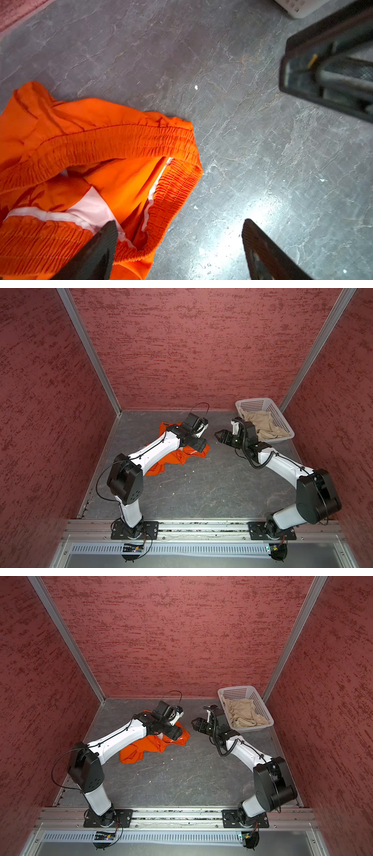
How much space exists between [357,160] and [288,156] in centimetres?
11.3

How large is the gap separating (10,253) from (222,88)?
1.063 feet

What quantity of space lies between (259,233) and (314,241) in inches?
9.96

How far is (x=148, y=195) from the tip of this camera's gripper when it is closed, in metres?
0.15

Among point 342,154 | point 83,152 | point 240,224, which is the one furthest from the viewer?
point 342,154

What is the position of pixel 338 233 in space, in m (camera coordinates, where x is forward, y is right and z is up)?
(0.254, 0.233, -0.135)

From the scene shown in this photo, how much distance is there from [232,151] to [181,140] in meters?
0.09

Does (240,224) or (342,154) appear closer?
(240,224)

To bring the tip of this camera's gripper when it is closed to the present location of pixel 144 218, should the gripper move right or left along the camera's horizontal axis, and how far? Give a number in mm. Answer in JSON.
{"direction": "left", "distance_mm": 58}

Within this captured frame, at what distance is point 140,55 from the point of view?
26.9cm

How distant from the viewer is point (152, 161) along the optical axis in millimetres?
232

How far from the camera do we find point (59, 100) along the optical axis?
252mm

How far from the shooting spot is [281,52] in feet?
0.93

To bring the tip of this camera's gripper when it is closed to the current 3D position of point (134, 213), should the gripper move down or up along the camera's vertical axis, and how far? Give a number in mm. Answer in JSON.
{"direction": "down", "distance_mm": 50}

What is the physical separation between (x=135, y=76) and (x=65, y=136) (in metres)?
0.14

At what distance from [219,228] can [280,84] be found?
0.23 m

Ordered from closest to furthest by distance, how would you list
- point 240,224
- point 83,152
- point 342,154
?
point 83,152 < point 240,224 < point 342,154

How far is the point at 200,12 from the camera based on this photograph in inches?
11.20

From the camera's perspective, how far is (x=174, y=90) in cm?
26.5

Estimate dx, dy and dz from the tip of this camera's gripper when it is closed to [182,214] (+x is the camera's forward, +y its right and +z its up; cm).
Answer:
(14.9, -0.1, -5.8)

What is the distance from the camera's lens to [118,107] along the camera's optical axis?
0.756 feet

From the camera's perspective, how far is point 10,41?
0.26 metres

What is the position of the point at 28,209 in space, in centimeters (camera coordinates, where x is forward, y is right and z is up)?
(17.6, -18.5, -7.6)

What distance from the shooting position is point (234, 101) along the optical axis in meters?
0.27

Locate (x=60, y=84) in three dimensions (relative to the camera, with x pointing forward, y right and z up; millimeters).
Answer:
(255, -213, 88)

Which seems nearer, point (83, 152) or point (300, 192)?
point (83, 152)
